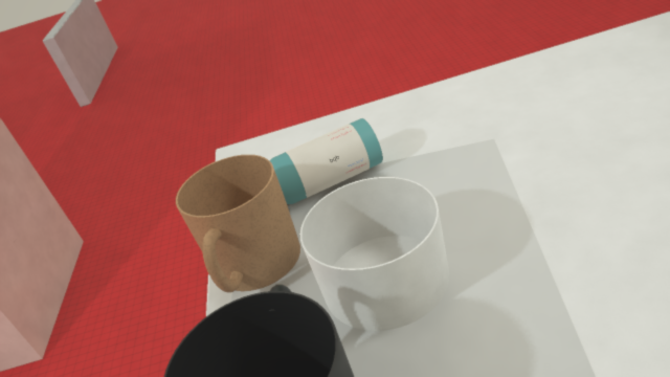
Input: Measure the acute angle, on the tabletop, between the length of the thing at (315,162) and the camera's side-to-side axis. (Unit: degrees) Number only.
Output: 23
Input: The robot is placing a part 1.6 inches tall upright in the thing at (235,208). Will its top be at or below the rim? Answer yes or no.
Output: yes
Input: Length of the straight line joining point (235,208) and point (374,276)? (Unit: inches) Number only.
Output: 4.8
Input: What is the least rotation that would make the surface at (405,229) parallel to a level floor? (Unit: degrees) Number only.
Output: 89
